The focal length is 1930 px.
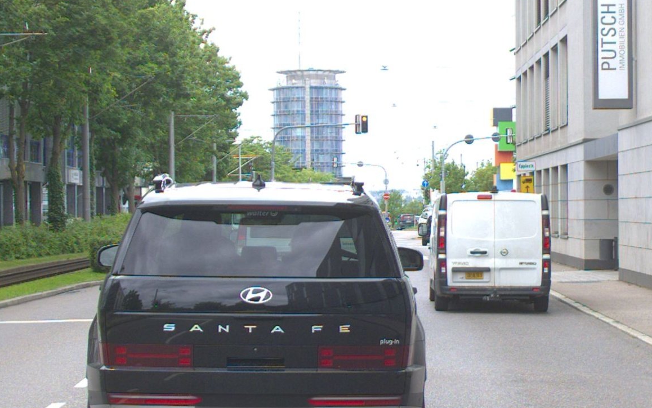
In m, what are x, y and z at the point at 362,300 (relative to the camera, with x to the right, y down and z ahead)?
(0.18, 0.48, 9.66)

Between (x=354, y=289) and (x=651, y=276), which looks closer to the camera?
(x=354, y=289)

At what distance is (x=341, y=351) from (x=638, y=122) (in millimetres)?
32654

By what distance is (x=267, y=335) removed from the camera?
9554 millimetres

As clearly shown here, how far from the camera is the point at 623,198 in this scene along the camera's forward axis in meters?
48.8

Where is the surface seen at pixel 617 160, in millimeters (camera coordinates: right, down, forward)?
(7398, -1082, 48750)

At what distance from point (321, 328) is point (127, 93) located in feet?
224

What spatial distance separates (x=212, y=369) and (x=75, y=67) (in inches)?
2219

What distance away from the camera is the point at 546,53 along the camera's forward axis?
213 feet

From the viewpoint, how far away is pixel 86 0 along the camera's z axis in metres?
67.0

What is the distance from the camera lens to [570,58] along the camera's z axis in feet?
189

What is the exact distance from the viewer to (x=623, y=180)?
48.7 meters

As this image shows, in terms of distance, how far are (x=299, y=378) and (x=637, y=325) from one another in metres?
18.0

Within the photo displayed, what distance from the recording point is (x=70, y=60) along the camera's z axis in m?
64.2

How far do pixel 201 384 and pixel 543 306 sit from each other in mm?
23450

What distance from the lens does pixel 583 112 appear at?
54894mm

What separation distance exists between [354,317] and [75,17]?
56.8 m

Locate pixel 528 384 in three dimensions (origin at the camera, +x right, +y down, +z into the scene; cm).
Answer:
(193, 171, 1827)

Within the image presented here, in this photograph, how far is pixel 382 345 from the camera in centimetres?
971
